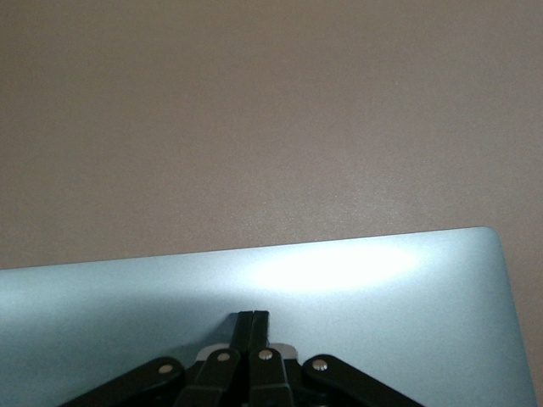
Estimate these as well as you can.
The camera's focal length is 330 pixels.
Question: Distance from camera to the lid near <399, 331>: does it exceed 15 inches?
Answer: No.

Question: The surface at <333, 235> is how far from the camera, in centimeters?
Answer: Somewhere near 19.2 centimeters.

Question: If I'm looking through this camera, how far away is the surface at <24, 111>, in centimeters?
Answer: The depth is 18.1 centimeters.

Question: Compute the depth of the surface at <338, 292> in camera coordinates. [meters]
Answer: Close to 0.179 meters.

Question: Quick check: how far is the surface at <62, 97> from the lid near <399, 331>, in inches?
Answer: It comes to 9.1 inches.

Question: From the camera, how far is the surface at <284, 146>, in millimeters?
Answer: I'd estimate 199 millimeters.

